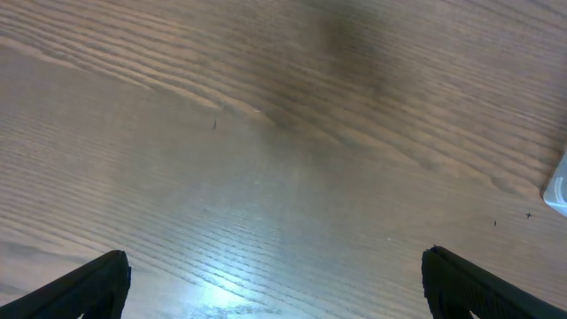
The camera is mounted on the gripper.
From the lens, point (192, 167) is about 302 mm away.
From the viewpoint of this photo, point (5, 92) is 303 mm away.
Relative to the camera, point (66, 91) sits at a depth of 304 mm.
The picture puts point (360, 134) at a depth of 310 mm.
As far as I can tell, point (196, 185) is 301 mm from the camera.
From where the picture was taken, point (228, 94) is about 309 mm away.
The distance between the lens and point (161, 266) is 293 mm.
